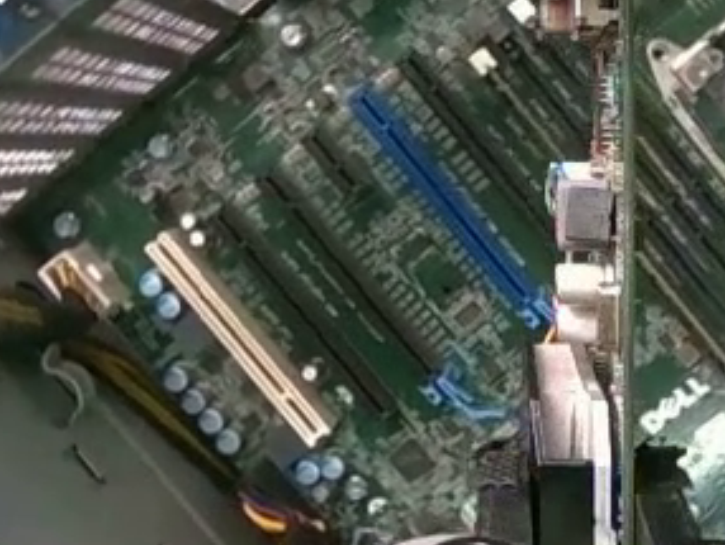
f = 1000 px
In this picture, how far from the camera is the gpu @ (581, 234)?

15.0 centimeters.

How long would a straight line from the gpu @ (581, 234) to point (11, 229) be?

Best guess: 25.9 centimeters.

Now find how far point (155, 373) is from point (366, 340).

Somewhere around 7.3 centimeters.

I'd like the distance from the camera to point (366, 340).

About 34.7 centimeters from the camera.

distance from point (376, 391) to point (680, 181)?

approx 12.4 centimeters

